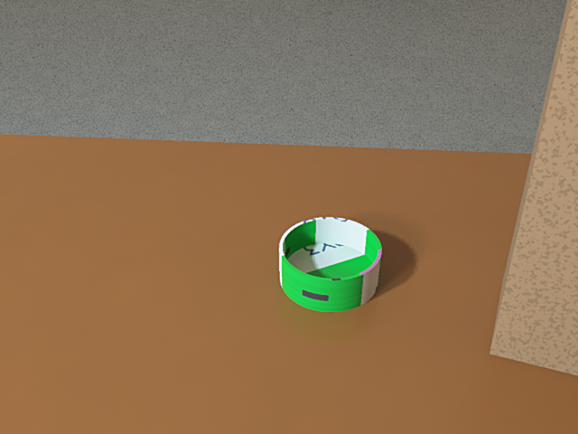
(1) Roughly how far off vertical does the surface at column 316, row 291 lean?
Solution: 1°
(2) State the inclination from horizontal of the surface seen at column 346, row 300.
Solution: 89°
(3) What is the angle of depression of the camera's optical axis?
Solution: 36°
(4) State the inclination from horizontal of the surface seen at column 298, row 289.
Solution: 89°
